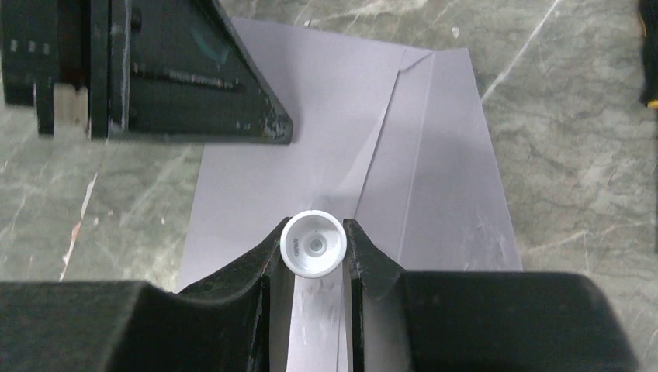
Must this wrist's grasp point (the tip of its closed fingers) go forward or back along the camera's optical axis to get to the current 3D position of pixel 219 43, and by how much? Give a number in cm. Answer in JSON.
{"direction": "back", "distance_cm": 1.8}

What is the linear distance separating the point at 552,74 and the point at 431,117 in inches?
2.72

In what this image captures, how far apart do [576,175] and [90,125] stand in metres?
0.213

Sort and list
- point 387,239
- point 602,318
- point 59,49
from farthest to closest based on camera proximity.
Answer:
point 387,239, point 59,49, point 602,318

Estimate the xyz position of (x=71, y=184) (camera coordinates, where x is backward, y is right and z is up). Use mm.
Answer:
(-179, -142, 0)

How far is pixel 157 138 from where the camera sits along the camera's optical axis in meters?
0.118

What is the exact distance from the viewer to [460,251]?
0.567 feet

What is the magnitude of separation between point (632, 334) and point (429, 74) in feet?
0.552

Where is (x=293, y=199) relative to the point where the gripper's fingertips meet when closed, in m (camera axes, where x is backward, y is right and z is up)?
(-0.025, -0.016, 0.011)

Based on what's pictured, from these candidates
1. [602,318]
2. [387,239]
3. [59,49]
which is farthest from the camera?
[387,239]

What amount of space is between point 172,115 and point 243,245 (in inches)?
3.04

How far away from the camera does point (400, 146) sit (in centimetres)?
17.5

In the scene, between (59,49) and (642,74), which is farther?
(642,74)

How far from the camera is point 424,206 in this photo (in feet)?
0.571

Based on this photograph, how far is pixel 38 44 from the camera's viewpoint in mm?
81

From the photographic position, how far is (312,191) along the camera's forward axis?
0.174 meters

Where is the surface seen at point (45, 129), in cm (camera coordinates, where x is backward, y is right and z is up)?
(-9.3, -8.1, 1.6)

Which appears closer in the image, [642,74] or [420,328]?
[420,328]

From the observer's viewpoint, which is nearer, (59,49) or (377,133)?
(59,49)

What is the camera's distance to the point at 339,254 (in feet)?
0.373

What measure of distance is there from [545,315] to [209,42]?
13.6 cm

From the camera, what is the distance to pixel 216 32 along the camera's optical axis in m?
0.129

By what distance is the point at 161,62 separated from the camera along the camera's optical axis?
11.7 centimetres

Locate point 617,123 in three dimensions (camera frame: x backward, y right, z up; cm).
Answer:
(-17.5, 14.8, 3.2)

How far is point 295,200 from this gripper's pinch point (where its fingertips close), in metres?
0.031

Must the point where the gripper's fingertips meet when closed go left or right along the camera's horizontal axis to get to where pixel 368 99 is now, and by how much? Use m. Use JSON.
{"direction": "right", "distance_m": 0.023}

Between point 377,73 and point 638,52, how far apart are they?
0.139m
